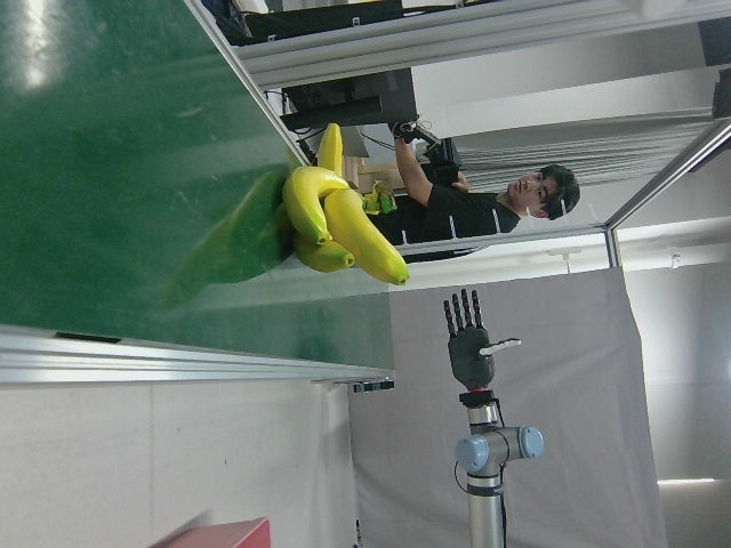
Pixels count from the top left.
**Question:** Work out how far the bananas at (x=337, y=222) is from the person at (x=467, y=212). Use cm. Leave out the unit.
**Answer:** 142

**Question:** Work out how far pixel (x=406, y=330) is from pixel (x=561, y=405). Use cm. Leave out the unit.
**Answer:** 55

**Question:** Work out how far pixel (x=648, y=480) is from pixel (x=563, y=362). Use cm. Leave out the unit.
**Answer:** 41

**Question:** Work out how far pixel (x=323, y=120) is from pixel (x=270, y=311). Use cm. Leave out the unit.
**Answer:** 88

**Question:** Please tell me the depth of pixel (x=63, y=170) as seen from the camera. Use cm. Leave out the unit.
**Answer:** 23

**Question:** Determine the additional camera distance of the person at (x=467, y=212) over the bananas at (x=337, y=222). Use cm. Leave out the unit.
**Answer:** 134

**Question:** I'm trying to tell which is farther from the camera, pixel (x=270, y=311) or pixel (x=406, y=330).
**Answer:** pixel (x=406, y=330)

